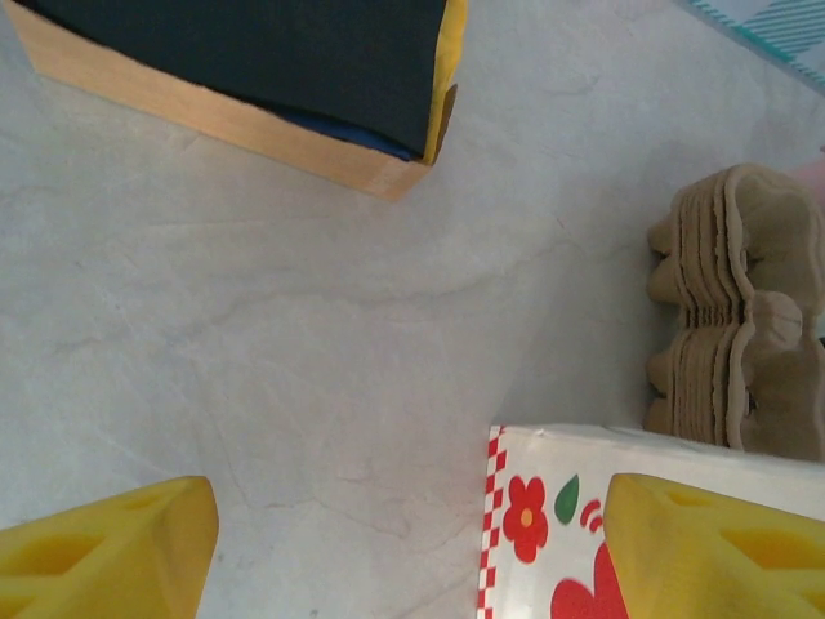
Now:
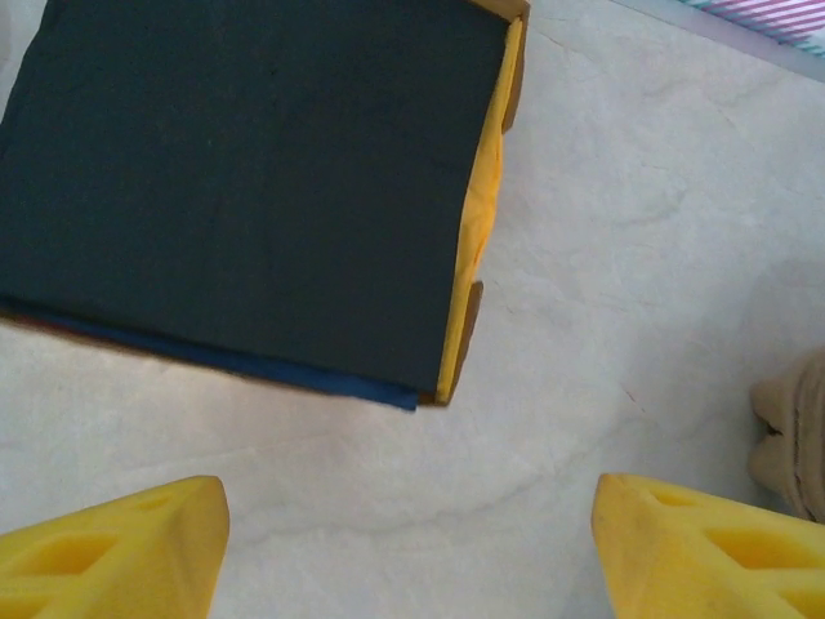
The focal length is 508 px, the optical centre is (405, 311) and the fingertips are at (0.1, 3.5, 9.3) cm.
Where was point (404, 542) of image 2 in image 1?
[387, 313]
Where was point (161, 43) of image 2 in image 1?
out of view
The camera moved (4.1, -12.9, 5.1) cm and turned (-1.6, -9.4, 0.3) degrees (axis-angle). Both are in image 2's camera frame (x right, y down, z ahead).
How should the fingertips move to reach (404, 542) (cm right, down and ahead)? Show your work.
Same point in image 1: (387, 313)
Lens distortion: small
Corrected for the turn = (387, 313) rotated by (1.6, 9.4, -0.3) degrees = (471, 299)
Shift in y = 299 - 542 = -243 px
Pixels from centre = 299 - 311 = -12 px
Depth = (focal length * move down - pixels from centre * move ahead) / shift = (508 * (-12.9) - (-12) * 5.1) / (-243) = (-6553.2 - (-61.2)) / (-243) = -6492 / (-243) = 26.7 cm
Right of the camera = (x - centre x) * depth / focal length = (404 - 405) * 26.7 / 508 = -0.1 cm
Down from the camera = (y - centre y) * depth / focal length = (542 - 311) * 26.7 / 508 = 12.1 cm
Offset = (right, down, depth) - fingertips = (-0.1, 12.1, 26.7) - (0.1, 3.5, 9.3) = (-0.2, 8.6, 17.4) cm
Between the fingers? no
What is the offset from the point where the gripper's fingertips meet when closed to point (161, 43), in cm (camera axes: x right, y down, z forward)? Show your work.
Same point in image 1: out of view, so can't triangulate
Depth by eye ~ 22.0 cm
Right of the camera ~ -10.7 cm
Down from the camera ~ -11.8 cm
Offset = (right, down, depth) - fingertips = (-10.7, -11.8, 22.0) - (0.1, 3.5, 9.3) = (-10.8, -15.3, 12.7) cm
Between the fingers? no
